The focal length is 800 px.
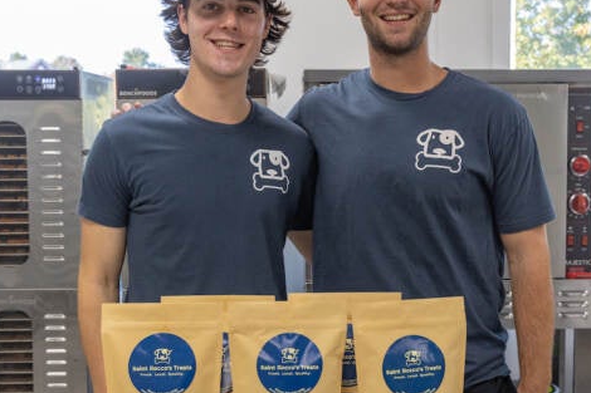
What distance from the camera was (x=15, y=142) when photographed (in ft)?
9.13

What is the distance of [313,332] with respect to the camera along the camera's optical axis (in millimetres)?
1090

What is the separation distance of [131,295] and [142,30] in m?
2.17

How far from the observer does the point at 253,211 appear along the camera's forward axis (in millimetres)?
1575

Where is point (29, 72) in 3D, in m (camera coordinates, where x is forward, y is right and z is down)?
(2.76, -0.88, -0.41)

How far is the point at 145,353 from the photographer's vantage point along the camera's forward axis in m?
1.09

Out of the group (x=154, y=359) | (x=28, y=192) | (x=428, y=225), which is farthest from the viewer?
(x=28, y=192)

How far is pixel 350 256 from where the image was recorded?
1.60 m

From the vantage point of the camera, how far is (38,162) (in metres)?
2.76

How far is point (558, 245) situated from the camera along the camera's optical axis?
2780 millimetres

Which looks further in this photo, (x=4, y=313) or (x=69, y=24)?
(x=69, y=24)

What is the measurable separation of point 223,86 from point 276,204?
0.26m

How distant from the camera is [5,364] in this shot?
9.23ft

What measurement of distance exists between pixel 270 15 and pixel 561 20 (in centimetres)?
213

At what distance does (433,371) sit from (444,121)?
27.0 inches

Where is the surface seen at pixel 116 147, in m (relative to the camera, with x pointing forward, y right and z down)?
(1.62, -0.35, -0.10)

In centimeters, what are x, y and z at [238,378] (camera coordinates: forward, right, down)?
(109, -8, 25)

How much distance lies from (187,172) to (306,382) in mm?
614

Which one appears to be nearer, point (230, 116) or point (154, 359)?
point (154, 359)

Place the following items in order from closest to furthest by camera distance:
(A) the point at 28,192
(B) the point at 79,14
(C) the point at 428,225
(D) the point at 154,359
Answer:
(D) the point at 154,359, (C) the point at 428,225, (A) the point at 28,192, (B) the point at 79,14

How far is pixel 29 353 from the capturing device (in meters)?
2.82

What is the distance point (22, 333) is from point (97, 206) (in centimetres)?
139

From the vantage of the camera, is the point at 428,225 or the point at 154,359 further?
the point at 428,225
